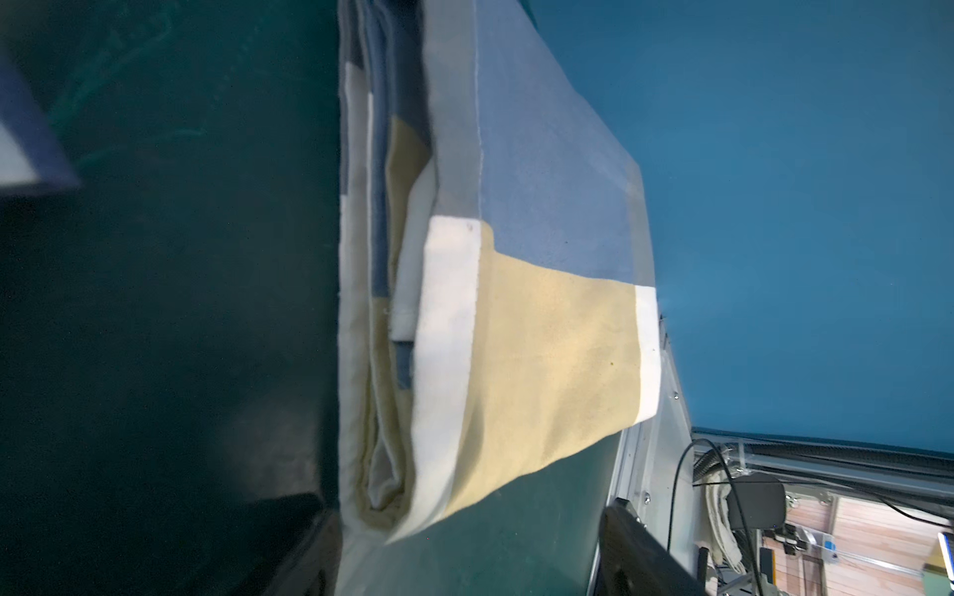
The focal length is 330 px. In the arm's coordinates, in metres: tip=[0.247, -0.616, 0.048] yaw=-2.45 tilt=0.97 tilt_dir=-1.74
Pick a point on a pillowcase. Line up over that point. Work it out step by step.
Pillowcase: pixel (542, 335)
Going straight down, the gripper lands at: (456, 486)
Offset right in the image: about 0.057 m
Offset up in the image: about 0.042 m
Image right, in the arm's axes = (cos(yaw), sin(yaw)) = (cos(-2.45), sin(-2.45)) = (-0.770, -0.638)
Image up, in the arm's axes = (-sin(yaw), cos(yaw)) = (0.638, -0.770)
Move = offset right * image right + offset up * image up = 0.057 * (-0.770, -0.638) + 0.042 * (0.638, -0.770) = (-0.017, -0.069) m
Goal = tip + move = (0.247, -0.616) + (-0.017, -0.069) = (0.230, -0.685) m
Distance to move = sqrt((-0.017)^2 + (-0.069)^2) = 0.071 m
Lined up already (within 0.02 m)? 0.071 >= 0.02, so no
